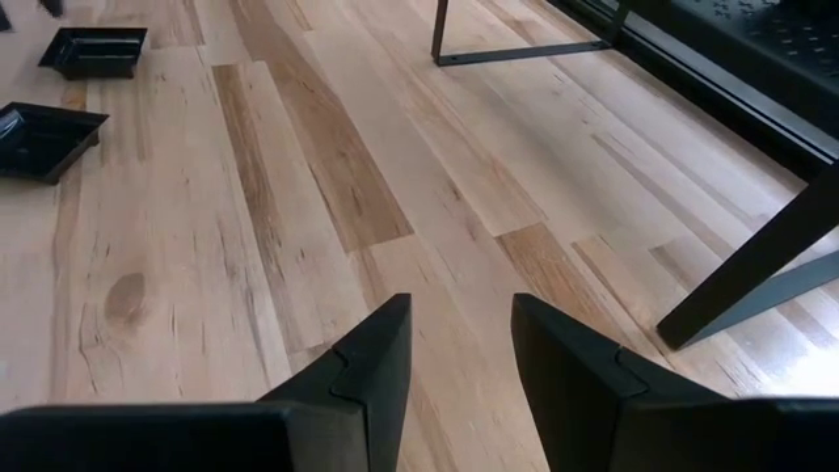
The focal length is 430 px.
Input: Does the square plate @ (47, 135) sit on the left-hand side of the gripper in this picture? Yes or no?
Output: Yes.
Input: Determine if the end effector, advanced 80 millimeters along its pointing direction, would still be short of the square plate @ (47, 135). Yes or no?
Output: Yes.
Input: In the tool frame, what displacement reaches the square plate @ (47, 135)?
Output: 256 millimeters to the left, 24 millimeters up, 179 millimeters forward.
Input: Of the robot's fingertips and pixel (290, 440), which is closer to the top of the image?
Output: The robot's fingertips.
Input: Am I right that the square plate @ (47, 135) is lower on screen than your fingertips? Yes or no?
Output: No.
